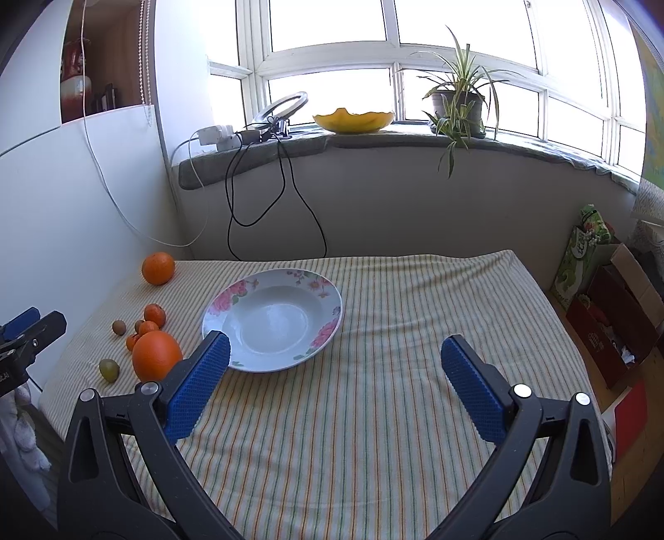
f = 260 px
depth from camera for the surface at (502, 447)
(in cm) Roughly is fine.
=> 4 centimetres
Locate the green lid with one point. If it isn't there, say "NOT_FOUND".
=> NOT_FOUND
